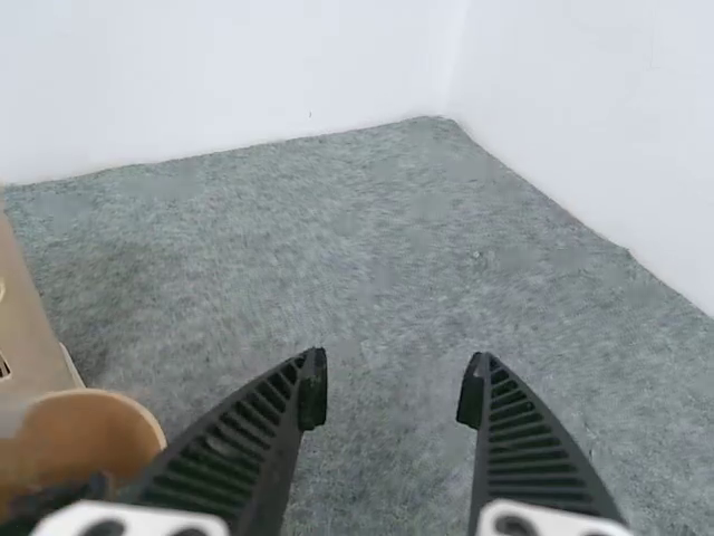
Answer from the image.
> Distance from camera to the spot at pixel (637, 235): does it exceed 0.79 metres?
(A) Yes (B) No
(B)
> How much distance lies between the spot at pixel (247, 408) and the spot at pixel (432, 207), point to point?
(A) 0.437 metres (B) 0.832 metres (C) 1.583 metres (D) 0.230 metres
(A)
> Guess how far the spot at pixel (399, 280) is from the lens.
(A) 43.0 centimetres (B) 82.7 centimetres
(A)
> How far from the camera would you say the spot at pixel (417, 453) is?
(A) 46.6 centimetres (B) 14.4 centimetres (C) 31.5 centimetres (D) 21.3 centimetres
(C)
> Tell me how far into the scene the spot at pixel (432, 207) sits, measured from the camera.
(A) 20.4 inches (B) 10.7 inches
(A)
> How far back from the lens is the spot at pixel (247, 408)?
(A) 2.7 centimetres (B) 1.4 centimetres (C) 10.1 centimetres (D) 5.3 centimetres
(C)
